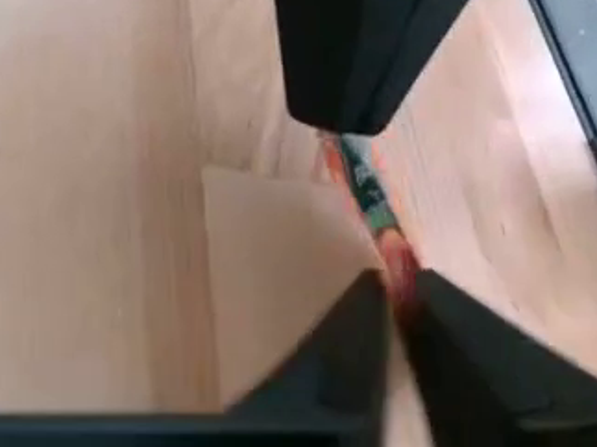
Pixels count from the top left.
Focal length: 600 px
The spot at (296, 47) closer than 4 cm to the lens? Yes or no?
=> no
